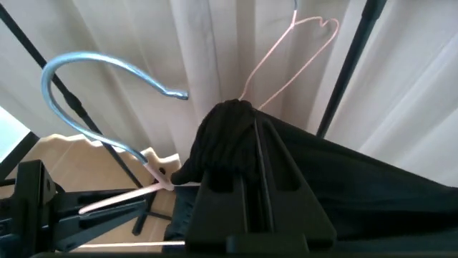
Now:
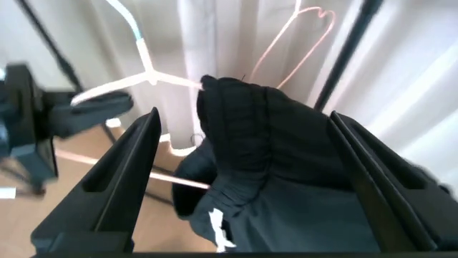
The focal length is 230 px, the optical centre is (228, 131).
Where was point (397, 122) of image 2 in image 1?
[404, 122]
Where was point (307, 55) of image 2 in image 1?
[308, 64]
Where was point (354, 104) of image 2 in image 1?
[359, 109]
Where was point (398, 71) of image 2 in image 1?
[400, 72]
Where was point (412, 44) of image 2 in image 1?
[412, 45]
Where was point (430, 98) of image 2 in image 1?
[435, 96]
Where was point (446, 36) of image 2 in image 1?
[445, 36]
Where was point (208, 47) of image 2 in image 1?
[209, 64]
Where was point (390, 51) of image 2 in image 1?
[390, 54]
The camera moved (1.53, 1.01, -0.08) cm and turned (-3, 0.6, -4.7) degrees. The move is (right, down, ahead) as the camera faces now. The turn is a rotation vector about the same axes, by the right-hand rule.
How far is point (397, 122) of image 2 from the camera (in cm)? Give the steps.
Match in image 1: (404, 122)
Lens distortion: small
Without the rotation = (404, 122) rotated by (3, -0.6, 4.7) degrees = (401, 124)
Parallax in x = 401 - 397 = 4 px, too small to triangulate
Depth ~ 77.2 cm
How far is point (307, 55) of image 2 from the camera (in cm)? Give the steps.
Match in image 1: (308, 64)
Lens distortion: small
Without the rotation = (308, 64) rotated by (3, -0.6, 4.7) degrees = (312, 58)
Parallax in x = 312 - 307 = 5 px, too small to triangulate
Depth ~ 66.0 cm
